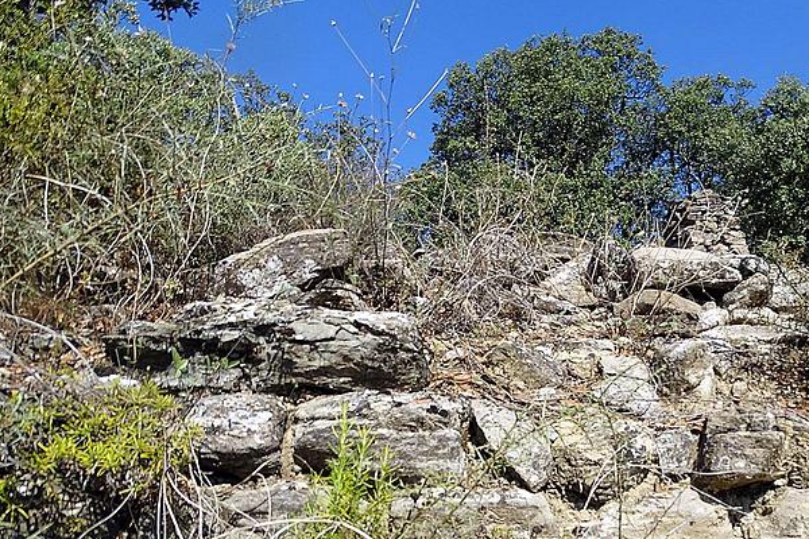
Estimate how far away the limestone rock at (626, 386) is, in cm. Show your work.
Edges: (592, 393), (657, 393)
Real size ≈ 25.4 cm
Size in the image = 657 - 592 = 65 px
Focal length ≈ 890 px
Depth = focal length × real size / size in the image = 890 × 25.4 / 65 = 347.8 cm
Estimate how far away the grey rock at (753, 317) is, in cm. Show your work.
Edges: (729, 322), (786, 321)
Real size ≈ 27.3 cm
Size in the image = √((786 - 729)² + (322 - 321)²) = 57 px
Depth = focal length × real size / size in the image = 890 × 27.3 / 57 = 426.3 cm
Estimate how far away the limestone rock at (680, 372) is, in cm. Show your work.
Edges: (652, 368), (714, 368)
Real size ≈ 24.6 cm
Size in the image = 714 - 652 = 62 px
Depth = focal length × real size / size in the image = 890 × 24.6 / 62 = 353.1 cm
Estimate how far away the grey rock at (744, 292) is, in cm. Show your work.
Edges: (723, 296), (770, 296)
Real size ≈ 23.2 cm
Size in the image = 770 - 723 = 47 px
Depth = focal length × real size / size in the image = 890 × 23.2 / 47 = 439.3 cm
